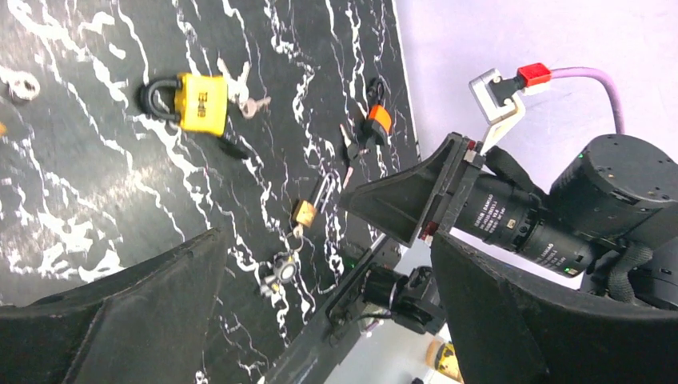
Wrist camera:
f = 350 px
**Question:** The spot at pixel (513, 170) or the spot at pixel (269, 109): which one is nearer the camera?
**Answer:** The spot at pixel (513, 170).

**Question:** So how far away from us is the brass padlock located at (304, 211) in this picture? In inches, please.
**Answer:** 16.5 inches.

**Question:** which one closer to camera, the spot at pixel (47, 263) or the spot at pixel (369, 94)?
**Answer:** The spot at pixel (47, 263).

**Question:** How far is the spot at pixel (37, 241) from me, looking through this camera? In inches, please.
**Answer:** 9.2 inches.

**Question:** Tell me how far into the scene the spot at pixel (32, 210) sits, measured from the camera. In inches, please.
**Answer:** 9.0 inches.

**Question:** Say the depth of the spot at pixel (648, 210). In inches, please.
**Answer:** 8.1 inches.

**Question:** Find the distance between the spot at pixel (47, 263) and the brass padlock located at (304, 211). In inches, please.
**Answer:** 9.7 inches.

